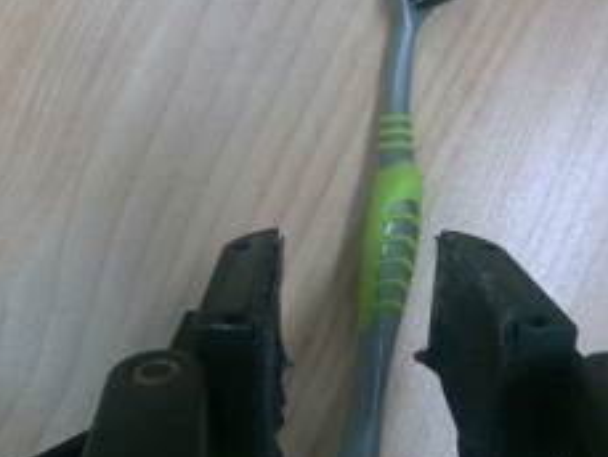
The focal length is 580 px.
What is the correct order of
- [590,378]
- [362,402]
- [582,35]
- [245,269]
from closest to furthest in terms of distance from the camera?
[590,378] → [245,269] → [362,402] → [582,35]

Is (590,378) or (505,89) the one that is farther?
(505,89)

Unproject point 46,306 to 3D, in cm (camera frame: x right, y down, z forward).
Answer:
(-6.0, 1.8, 13.3)

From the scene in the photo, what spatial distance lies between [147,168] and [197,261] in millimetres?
26

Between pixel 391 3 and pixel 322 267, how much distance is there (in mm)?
68

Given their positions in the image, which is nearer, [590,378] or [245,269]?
[590,378]

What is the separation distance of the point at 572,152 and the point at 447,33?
0.139 ft

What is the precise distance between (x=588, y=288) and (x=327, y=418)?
0.069m

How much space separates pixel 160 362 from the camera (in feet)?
0.242

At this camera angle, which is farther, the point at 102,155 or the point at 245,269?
the point at 102,155

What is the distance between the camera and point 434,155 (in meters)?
0.141

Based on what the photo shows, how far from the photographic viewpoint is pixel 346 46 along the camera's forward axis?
145 millimetres

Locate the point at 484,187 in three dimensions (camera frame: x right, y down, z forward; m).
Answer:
(0.043, -0.010, 0.139)

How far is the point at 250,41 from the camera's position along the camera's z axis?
14.5 cm

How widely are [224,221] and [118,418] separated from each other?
78mm

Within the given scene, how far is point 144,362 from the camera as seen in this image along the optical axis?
7.4 centimetres

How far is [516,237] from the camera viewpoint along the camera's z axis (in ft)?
0.451

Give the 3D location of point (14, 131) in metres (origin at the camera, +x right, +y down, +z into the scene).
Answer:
(-0.070, -0.023, 0.140)

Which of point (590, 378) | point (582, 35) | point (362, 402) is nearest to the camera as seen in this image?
point (590, 378)

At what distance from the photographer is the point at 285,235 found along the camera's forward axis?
13.7 cm

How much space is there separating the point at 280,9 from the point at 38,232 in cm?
8.0

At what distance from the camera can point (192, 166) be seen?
0.457 feet

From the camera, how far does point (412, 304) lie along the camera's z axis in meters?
0.135
